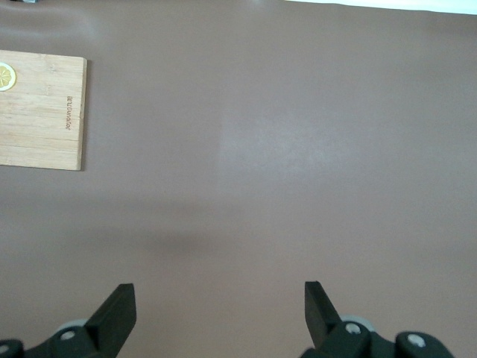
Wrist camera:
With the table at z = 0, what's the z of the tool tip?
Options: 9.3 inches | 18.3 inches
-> 18.3 inches
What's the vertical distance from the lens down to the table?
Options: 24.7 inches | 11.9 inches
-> 24.7 inches
